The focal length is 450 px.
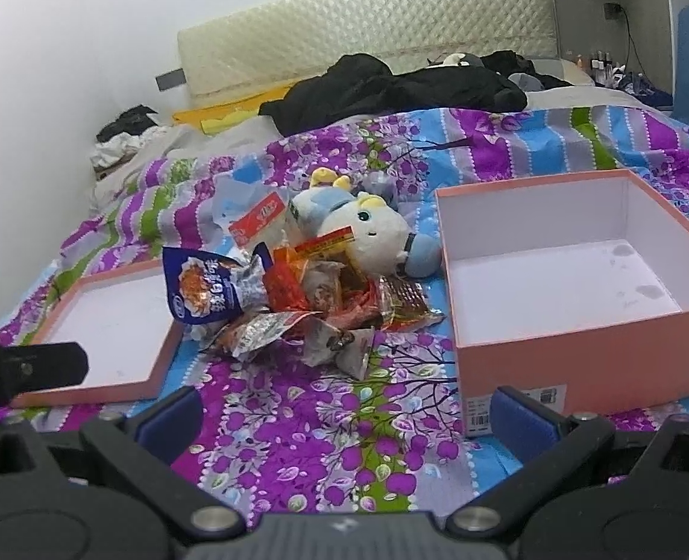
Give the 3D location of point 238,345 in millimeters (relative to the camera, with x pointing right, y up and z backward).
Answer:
(-128, -79, -528)

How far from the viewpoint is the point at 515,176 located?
0.836 meters

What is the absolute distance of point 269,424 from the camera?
0.469 m

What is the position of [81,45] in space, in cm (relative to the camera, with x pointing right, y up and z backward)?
(-135.9, 121.4, -178.7)

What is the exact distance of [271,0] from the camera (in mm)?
1861

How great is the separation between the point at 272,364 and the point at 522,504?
0.489m

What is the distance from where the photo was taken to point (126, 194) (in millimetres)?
1119

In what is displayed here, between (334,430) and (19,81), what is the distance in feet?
6.330

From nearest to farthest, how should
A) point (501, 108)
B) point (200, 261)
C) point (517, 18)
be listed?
point (200, 261), point (501, 108), point (517, 18)

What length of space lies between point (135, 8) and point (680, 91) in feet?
8.772

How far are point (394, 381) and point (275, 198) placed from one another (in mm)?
383

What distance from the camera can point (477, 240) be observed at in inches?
25.44

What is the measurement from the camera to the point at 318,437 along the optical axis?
1.443 ft

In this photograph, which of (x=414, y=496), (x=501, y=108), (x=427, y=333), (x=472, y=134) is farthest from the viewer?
(x=501, y=108)

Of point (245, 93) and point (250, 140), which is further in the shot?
point (245, 93)

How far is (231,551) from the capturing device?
0.160ft

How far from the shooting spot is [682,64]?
4.354ft

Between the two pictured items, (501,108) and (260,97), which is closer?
(501,108)

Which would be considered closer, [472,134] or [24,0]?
[472,134]

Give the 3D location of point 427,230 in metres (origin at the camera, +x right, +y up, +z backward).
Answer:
(0.136, 0.082, -0.726)

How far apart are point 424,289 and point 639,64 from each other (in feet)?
6.564

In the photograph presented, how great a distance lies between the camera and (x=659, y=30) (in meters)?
1.388

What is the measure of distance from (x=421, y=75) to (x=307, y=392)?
112.7cm
